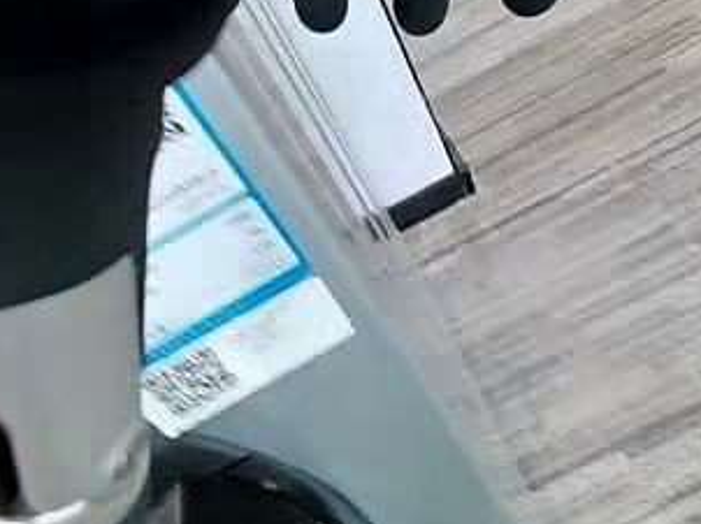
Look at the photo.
**Question:** How far away does the point at (620, 488) sit from the point where this was shot? (Unit: millimetres) A rough figure will do.
**Answer:** 640mm

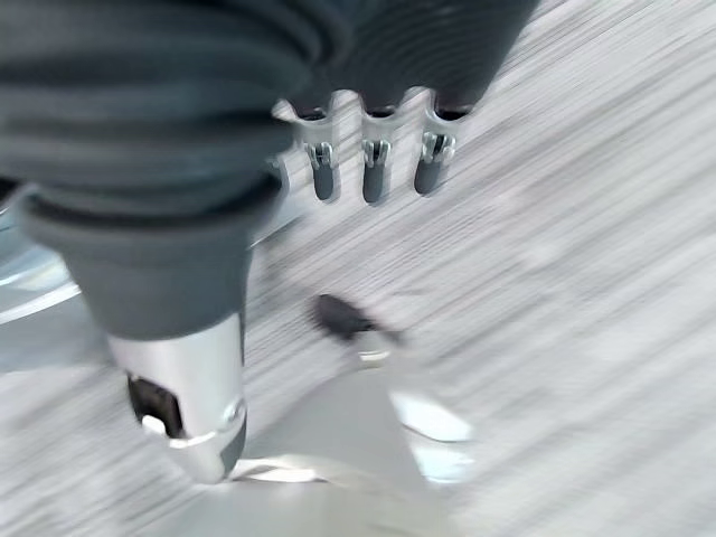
**Question:** How far away does the point at (225, 265) sit from the point where this was shot? (Unit: millimetres) A rough figure will do.
**Answer:** 62mm

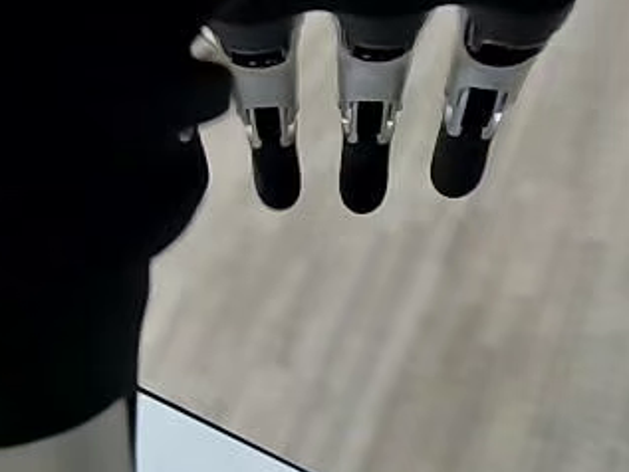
**Question:** How far away does the point at (377, 324) sit from the point where this was shot? (Unit: millimetres) A rough figure will do.
**Answer:** 1184mm

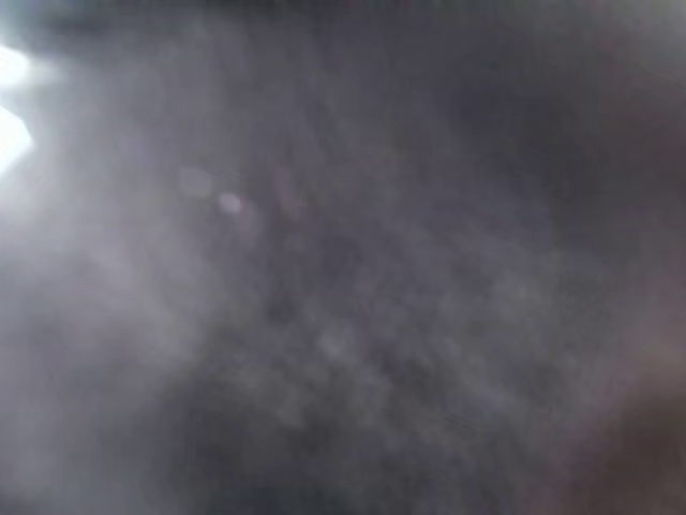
**Question:** How far away does the point at (336, 425) sit from the point where this was shot? (Unit: millimetres) A rough figure will do.
**Answer:** 69mm

